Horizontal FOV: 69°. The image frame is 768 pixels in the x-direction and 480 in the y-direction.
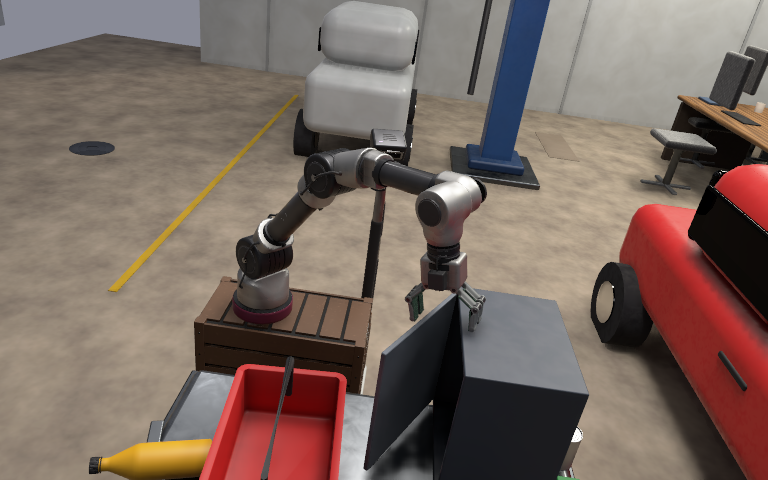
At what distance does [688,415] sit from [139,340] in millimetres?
2770

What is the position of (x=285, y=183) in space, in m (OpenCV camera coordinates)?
(-0.834, -0.478, 4.772)

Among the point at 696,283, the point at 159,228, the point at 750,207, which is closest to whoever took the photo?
the point at 750,207

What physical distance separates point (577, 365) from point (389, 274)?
2641 mm

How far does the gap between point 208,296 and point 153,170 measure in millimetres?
1939

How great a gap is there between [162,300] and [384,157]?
2.320 metres

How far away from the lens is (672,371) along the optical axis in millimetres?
3134

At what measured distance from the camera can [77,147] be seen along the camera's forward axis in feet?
15.986

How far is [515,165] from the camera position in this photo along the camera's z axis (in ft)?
17.943

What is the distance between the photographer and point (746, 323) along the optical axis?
7.366 ft

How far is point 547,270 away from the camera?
13.103 ft

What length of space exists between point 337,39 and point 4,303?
11.355ft

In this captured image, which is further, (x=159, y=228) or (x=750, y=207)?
(x=159, y=228)

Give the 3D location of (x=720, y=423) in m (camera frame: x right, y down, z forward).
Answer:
(1.333, 0.727, 2.233)

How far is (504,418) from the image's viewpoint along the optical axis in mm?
1020

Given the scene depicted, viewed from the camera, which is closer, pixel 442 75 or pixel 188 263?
pixel 188 263

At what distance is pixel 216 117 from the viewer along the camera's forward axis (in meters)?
6.129

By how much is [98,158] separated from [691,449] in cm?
468.0

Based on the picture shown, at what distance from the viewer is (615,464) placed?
2483mm

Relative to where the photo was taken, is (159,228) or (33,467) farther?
(159,228)

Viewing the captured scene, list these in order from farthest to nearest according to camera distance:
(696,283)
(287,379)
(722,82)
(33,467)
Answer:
(722,82), (696,283), (33,467), (287,379)

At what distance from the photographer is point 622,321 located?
10.142ft

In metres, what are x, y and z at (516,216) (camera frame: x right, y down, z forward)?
(1.123, -0.199, 4.775)
